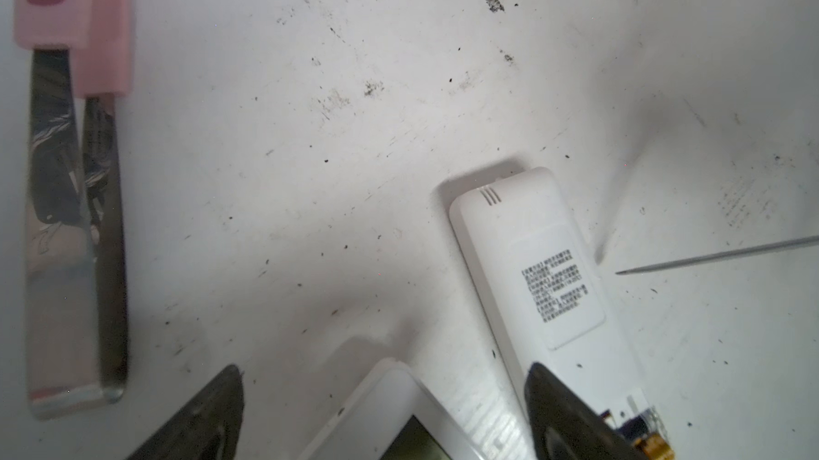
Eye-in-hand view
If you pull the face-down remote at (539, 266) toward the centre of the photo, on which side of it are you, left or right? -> left
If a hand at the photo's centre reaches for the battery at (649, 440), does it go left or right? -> right
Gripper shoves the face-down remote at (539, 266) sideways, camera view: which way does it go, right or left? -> right
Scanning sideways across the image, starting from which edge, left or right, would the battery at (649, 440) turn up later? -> left
